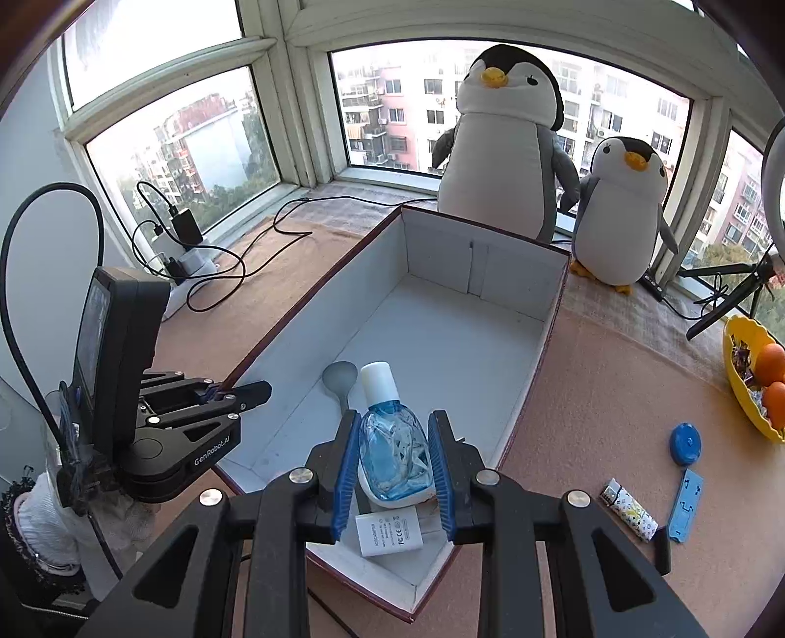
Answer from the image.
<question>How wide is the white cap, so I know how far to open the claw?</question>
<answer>~1.3 centimeters</answer>
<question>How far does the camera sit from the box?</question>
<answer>~35.4 centimeters</answer>
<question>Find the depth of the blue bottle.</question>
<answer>~11.4 centimeters</answer>
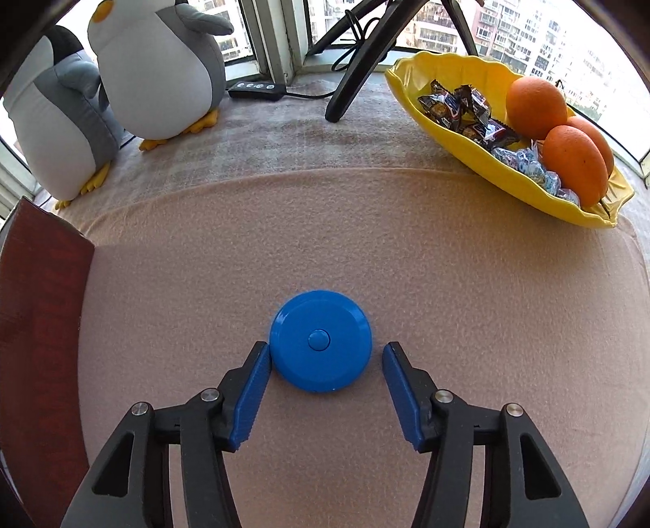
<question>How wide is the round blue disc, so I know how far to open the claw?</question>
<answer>~4.9 centimeters</answer>
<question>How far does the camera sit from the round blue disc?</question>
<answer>~11.5 centimeters</answer>
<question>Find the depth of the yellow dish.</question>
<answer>~14.1 centimeters</answer>
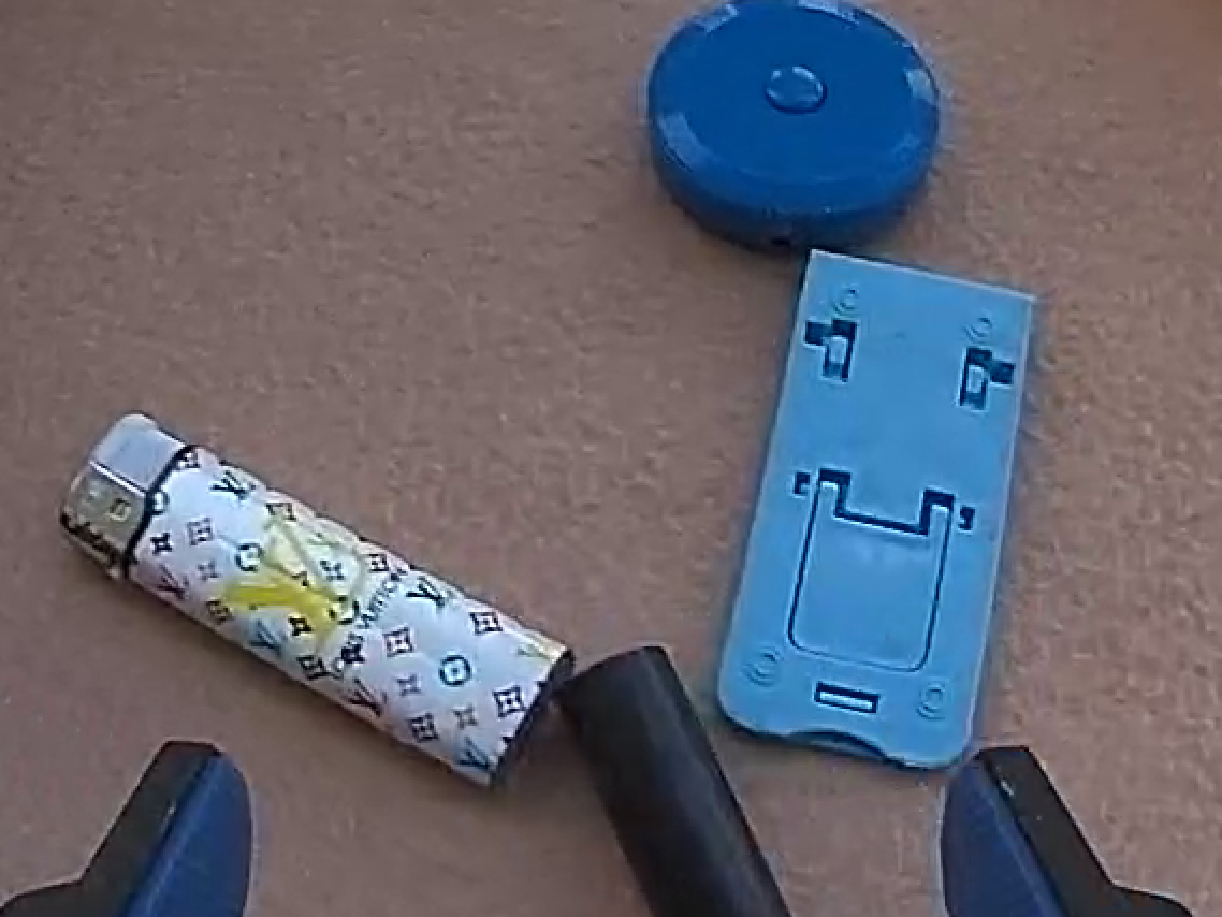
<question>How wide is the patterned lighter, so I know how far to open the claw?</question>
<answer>~2.2 centimeters</answer>
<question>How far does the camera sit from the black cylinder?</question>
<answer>~16.8 centimeters</answer>
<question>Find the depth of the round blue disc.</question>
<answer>~21.4 centimeters</answer>
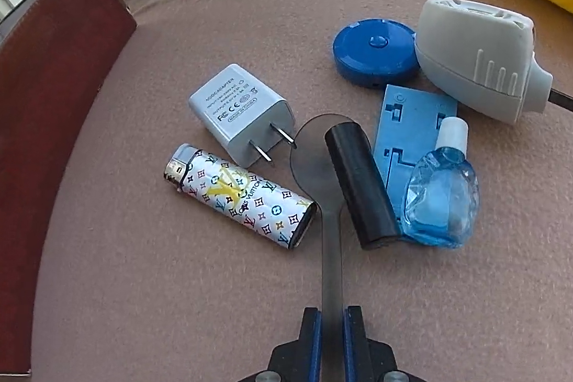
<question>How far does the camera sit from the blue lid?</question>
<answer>~15.1 centimeters</answer>
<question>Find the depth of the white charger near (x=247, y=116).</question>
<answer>~13.5 centimeters</answer>
